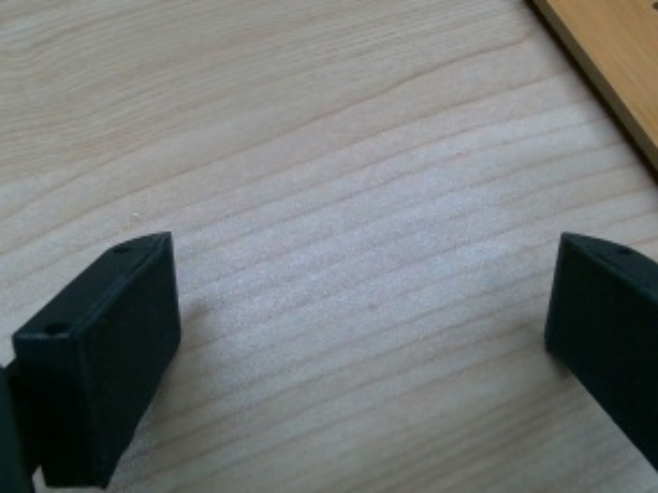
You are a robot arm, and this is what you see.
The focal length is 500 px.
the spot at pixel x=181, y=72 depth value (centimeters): 13.6
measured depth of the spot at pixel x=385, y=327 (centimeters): 10.5
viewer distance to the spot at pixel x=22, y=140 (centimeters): 12.3
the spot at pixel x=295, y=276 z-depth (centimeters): 10.9
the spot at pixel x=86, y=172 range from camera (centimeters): 12.0
